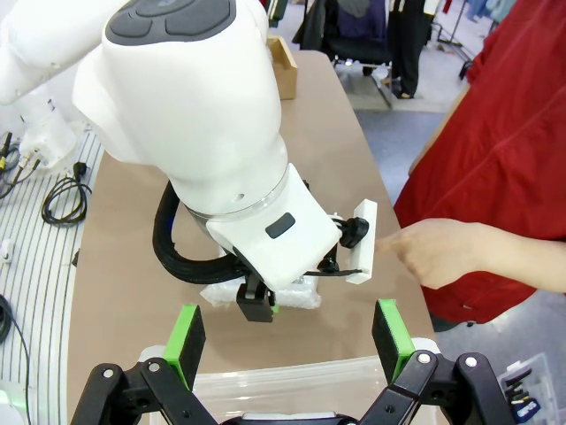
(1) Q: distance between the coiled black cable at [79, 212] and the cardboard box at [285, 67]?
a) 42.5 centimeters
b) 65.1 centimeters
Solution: b) 65.1 centimeters
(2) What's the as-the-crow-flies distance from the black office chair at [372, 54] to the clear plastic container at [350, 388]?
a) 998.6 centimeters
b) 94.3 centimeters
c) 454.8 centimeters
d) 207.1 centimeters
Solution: d) 207.1 centimeters
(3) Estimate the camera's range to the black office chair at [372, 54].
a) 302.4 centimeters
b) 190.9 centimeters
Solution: b) 190.9 centimeters
